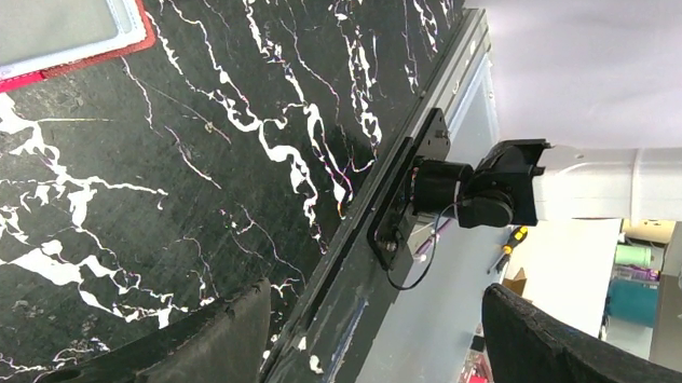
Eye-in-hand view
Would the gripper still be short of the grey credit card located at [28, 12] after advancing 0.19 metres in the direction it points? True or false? false
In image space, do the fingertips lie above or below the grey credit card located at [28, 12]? In the photo, the fingertips are below the grey credit card located at [28, 12].
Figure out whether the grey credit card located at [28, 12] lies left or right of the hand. I'm going with left.
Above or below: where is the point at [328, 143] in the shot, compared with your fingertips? In the shot, the point at [328, 143] is above the fingertips.
